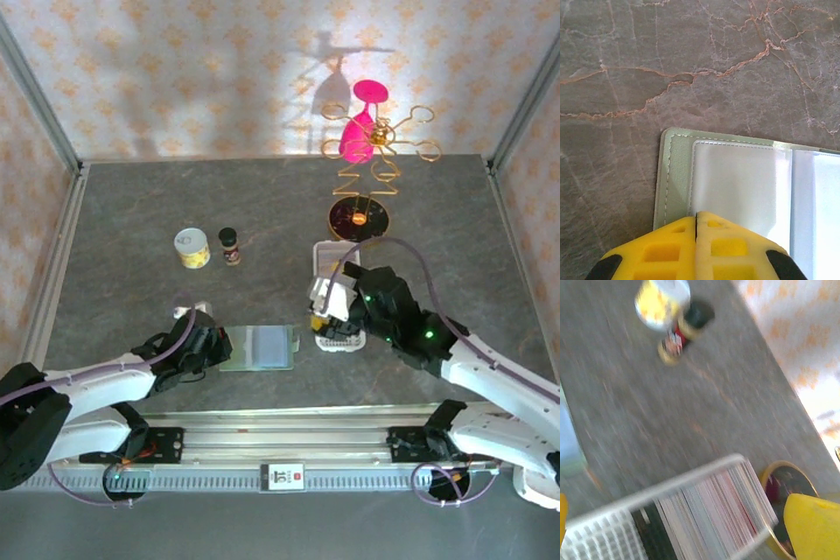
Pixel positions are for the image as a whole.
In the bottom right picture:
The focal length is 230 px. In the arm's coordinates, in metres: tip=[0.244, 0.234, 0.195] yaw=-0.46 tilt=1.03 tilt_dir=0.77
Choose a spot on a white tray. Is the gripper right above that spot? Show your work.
White tray: at (663, 486)
Spot straight below the gripper: (591, 525)
Offset right in the picture: about 0.064 m
Offset up in the picture: about 0.040 m
Picture right, in the arm's axes = (cos(yaw), sin(yaw)) = (cos(-0.46), sin(-0.46)) = (0.896, -0.444)
Picture up, in the arm's axes = (-sin(yaw), cos(yaw)) = (0.444, 0.896)
Move = offset right * picture right + offset up * picture up = 0.064 * (0.896, -0.444) + 0.040 * (0.444, 0.896) = (0.075, 0.007) m
Goal = tip + move = (0.244, 0.234) + (0.075, 0.007) = (0.319, 0.241) m
Distance to move = sqrt(0.075^2 + 0.007^2) = 0.075 m
Lined up (within 0.02 m)? 0.075 >= 0.02, so no
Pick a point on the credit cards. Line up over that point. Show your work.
Credit cards: at (712, 505)
Spot straight below the gripper: (591, 525)
Offset right in the picture: about 0.115 m
Offset up in the picture: about 0.021 m
Picture right, in the arm's axes = (cos(yaw), sin(yaw)) = (cos(-0.46), sin(-0.46)) = (0.896, -0.444)
Picture up, in the arm's axes = (-sin(yaw), cos(yaw)) = (0.444, 0.896)
Move = offset right * picture right + offset up * picture up = 0.115 * (0.896, -0.444) + 0.021 * (0.444, 0.896) = (0.112, -0.032) m
Goal = tip + move = (0.244, 0.234) + (0.112, -0.032) = (0.356, 0.202) m
Distance to move = sqrt(0.112^2 + (-0.032)^2) = 0.116 m
Lined up to begin with (within 0.02 m)? 0.116 >= 0.02, so no
